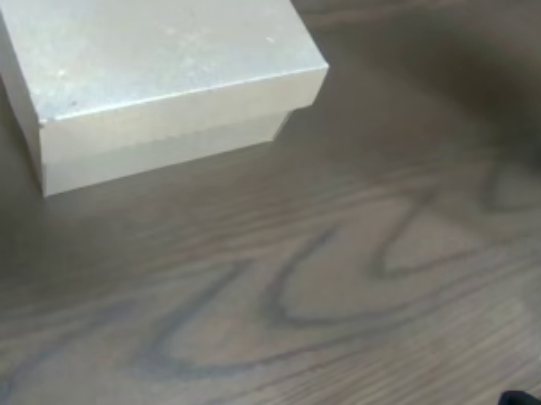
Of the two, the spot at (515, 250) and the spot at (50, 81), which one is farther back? spot at (515, 250)
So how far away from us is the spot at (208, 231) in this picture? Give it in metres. 0.431
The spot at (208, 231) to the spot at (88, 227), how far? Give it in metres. 0.087
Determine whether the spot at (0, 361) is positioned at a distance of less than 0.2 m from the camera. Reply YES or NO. NO
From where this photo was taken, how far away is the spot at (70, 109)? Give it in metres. 0.318
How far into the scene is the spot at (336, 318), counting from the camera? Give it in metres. 0.436
